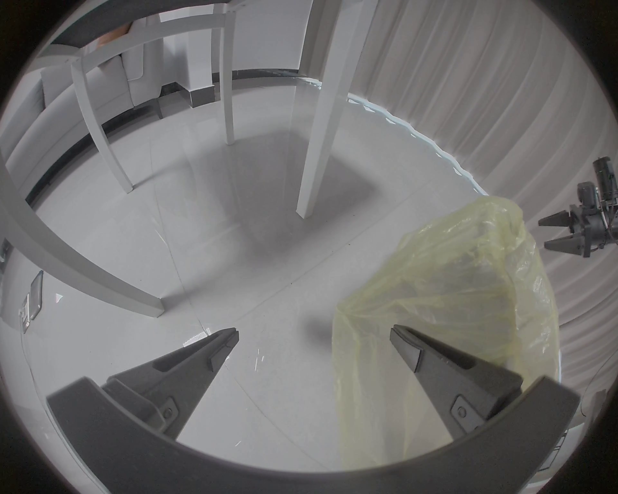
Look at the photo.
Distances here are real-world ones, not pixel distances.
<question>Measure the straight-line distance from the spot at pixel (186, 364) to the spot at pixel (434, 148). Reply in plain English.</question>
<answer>In the real scene, the spot at pixel (186, 364) and the spot at pixel (434, 148) are separated by 148.0cm, point to point.</answer>
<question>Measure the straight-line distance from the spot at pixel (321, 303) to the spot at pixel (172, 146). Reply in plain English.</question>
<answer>In the real scene, the spot at pixel (321, 303) and the spot at pixel (172, 146) are separated by 68.0cm, point to point.</answer>
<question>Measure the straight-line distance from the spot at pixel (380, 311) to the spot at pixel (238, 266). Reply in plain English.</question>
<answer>In the real scene, the spot at pixel (380, 311) and the spot at pixel (238, 266) are separated by 26.7cm, point to point.</answer>
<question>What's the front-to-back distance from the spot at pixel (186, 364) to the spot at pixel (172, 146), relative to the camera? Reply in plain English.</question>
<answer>Measured from the camera, the spot at pixel (172, 146) sits behind the spot at pixel (186, 364) by 36.6cm.</answer>
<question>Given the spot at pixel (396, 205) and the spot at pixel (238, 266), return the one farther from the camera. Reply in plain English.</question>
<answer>Depth comparison of the spot at pixel (396, 205) and the spot at pixel (238, 266): the farther is the spot at pixel (396, 205).</answer>
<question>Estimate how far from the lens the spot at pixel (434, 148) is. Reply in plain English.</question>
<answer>The distance between the lens and the spot at pixel (434, 148) is 90.3cm.</answer>
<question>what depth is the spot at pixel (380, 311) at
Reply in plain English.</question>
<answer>Relative to the camera, the spot at pixel (380, 311) sits at a depth of 28.0cm.</answer>
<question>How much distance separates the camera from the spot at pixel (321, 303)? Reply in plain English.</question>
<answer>From the viewpoint of this photo, the spot at pixel (321, 303) is 27.4cm away.</answer>
